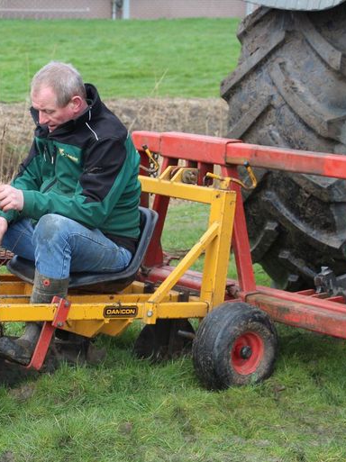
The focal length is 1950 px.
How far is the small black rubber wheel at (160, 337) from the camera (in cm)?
906.1
